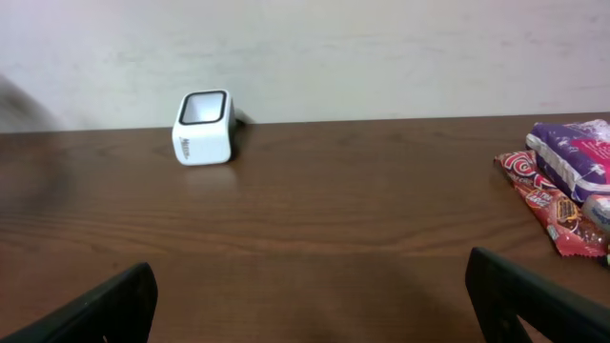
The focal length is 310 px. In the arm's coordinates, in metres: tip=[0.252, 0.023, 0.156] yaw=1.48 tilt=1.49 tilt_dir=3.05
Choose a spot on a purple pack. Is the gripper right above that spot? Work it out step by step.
Purple pack: at (570, 146)
Spot straight below the gripper: below the picture
Gap right in the picture ≈ 0.303 m
Gap up in the picture ≈ 0.258 m
Picture right, in the arm's axes = (cos(yaw), sin(yaw)) = (cos(1.48), sin(1.48)) = (0.091, 0.996)
Picture up, in the arm's axes = (-sin(yaw), cos(yaw)) = (-0.996, 0.091)
Move = gap right × picture right + gap up × picture up = 0.303 × (0.091, 0.996) + 0.258 × (-0.996, 0.091) = (-0.229, 0.325) m
New position = tip + move = (0.252, 0.023) + (-0.229, 0.325) = (0.023, 0.348) m
Length of the move = √((-0.229)² + 0.325²) = 0.398 m
Lined up (within 0.02 m)? 0.398 ≥ 0.02, so no
